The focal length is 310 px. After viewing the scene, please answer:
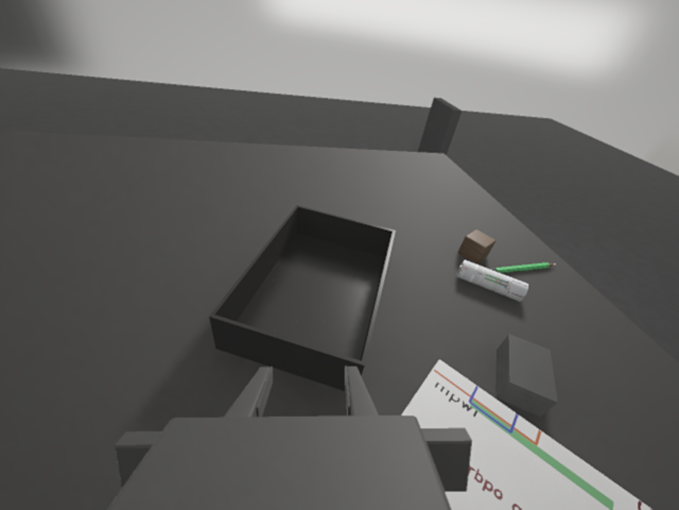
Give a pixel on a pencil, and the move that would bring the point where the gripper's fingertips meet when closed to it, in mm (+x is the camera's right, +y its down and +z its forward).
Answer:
(522,268), offset (240, -36, 247)

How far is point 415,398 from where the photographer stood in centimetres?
19.3

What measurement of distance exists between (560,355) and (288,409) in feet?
0.843

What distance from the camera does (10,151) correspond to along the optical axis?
45.3 cm

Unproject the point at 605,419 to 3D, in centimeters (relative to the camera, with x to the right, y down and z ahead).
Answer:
(21.4, 13.2, 25.0)

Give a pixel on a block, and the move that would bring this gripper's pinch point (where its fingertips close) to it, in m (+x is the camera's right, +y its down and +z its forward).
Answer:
(476,247), offset (0.181, -0.062, 0.239)

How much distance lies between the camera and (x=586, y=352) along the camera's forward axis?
301 millimetres

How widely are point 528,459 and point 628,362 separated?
211 mm

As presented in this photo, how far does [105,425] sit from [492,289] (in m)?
0.360

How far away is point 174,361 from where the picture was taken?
24.0 centimetres

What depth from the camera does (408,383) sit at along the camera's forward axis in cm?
25.2

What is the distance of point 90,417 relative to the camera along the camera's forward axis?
20.4cm

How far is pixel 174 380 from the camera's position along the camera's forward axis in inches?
9.01

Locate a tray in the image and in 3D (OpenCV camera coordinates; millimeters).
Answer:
(308, 298), at (-31, 42, 304)

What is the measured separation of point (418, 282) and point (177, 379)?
248mm

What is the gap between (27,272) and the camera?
28.8cm

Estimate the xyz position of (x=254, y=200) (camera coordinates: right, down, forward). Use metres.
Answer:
(-0.120, -0.077, 0.436)

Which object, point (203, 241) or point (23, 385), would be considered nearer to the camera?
point (23, 385)

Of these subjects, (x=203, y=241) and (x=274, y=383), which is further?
(x=203, y=241)

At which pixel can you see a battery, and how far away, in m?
[492, 281], 0.341 m

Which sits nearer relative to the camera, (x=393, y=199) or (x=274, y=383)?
(x=274, y=383)
